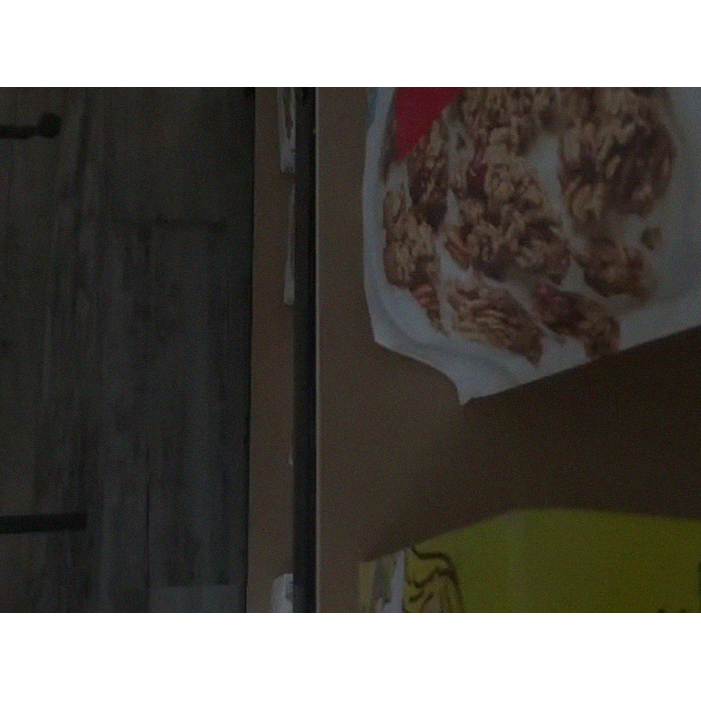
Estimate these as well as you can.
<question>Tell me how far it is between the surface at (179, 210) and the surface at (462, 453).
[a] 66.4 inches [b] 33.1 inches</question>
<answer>b</answer>
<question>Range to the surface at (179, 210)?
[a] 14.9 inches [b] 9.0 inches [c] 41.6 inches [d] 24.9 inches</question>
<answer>c</answer>
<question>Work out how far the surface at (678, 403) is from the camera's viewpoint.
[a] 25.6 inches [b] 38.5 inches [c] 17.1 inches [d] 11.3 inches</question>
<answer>d</answer>
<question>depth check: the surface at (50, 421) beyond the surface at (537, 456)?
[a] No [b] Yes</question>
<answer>b</answer>
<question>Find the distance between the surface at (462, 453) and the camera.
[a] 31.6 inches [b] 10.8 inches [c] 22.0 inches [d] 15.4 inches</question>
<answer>b</answer>
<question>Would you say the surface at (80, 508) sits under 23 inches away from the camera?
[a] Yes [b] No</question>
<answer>b</answer>
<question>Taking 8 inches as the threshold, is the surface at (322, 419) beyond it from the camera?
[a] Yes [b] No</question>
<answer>a</answer>
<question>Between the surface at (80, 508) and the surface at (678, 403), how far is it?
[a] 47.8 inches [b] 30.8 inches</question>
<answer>b</answer>
